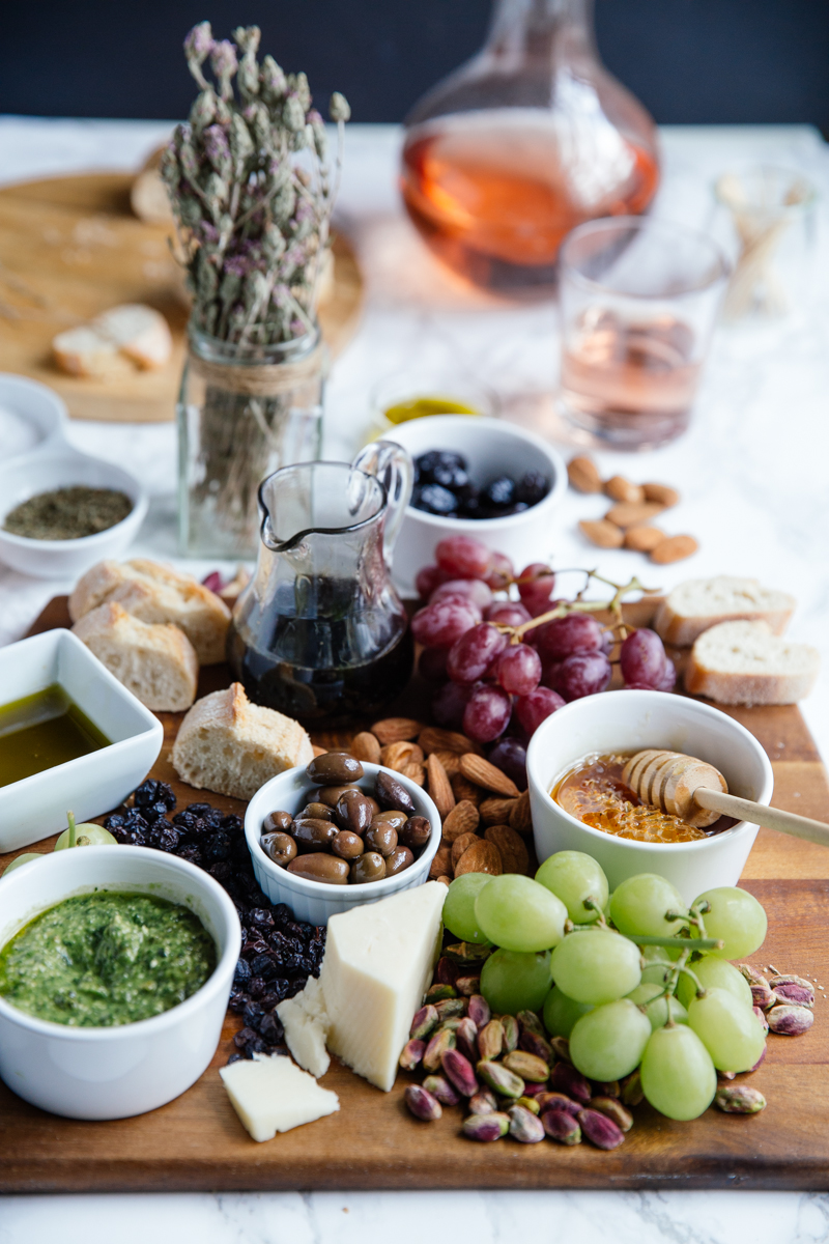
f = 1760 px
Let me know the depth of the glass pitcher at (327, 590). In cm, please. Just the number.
67.9
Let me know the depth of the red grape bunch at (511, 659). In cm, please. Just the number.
67.9
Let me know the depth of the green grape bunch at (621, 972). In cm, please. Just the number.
56.5
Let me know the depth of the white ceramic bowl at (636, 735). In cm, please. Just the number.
66.7
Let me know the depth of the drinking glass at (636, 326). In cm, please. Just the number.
86.9
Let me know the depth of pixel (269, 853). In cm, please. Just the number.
61.9
